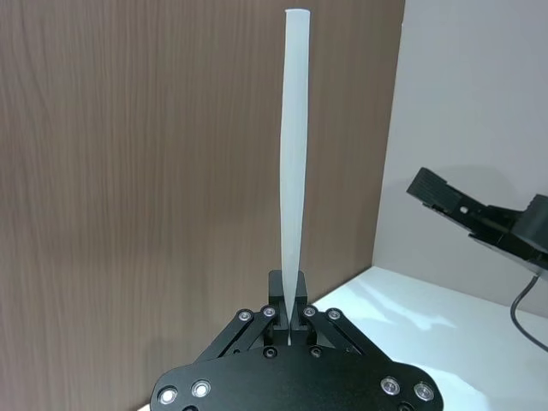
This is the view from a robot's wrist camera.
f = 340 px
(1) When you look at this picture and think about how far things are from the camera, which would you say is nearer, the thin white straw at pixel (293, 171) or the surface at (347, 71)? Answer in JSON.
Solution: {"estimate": "thin white straw at pixel (293, 171)"}
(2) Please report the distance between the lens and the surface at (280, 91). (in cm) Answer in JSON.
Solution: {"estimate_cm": 42.8}
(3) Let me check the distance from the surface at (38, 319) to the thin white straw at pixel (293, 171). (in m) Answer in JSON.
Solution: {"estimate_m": 0.252}
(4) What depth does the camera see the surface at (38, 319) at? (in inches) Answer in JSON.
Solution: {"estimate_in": 10.3}
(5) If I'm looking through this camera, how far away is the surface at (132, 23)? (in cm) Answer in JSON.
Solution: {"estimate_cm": 26.8}
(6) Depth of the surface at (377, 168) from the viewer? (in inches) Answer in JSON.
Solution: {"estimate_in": 28.1}
